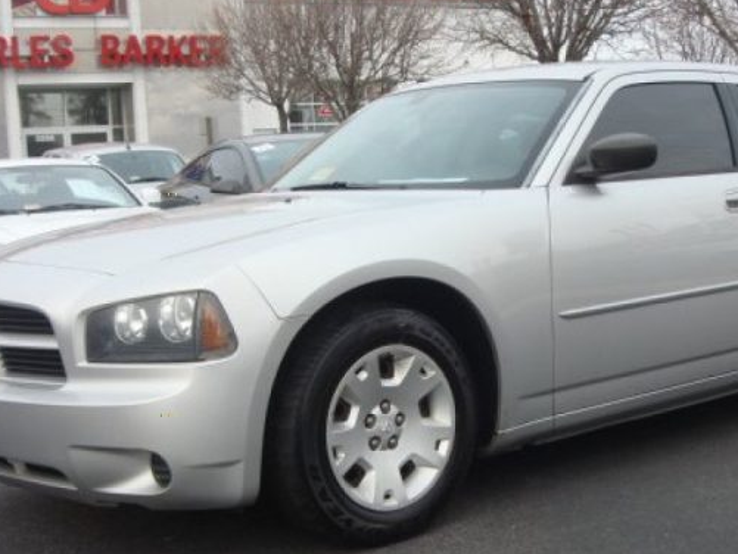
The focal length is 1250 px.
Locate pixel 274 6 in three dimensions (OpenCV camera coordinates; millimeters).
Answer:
(-2014, -5818, 27456)

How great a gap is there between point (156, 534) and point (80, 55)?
34098 millimetres

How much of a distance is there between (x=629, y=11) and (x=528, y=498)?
15.9m

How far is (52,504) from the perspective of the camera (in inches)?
192

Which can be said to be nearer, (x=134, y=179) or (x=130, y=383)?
(x=130, y=383)

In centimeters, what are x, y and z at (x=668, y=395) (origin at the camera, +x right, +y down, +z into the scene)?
(119, 47, 490)

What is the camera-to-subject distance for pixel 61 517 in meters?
4.70

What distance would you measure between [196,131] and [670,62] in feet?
109

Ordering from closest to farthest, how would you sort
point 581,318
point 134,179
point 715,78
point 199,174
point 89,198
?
point 581,318, point 715,78, point 89,198, point 199,174, point 134,179

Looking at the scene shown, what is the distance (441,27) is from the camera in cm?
2745

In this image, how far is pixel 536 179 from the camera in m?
4.62

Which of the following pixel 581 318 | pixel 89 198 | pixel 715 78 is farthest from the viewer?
pixel 89 198

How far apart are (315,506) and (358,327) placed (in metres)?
0.59

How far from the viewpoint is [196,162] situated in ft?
42.3

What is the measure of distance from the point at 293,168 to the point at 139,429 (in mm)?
2136

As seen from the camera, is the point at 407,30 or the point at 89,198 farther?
the point at 407,30

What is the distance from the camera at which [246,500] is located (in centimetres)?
388

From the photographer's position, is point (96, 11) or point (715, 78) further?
point (96, 11)

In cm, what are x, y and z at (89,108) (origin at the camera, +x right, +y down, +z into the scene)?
(-824, -496, 3787)

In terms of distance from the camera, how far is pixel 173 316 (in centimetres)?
382

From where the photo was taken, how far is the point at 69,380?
3901mm

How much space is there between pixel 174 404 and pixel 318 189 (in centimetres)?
164

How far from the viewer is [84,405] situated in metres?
3.79
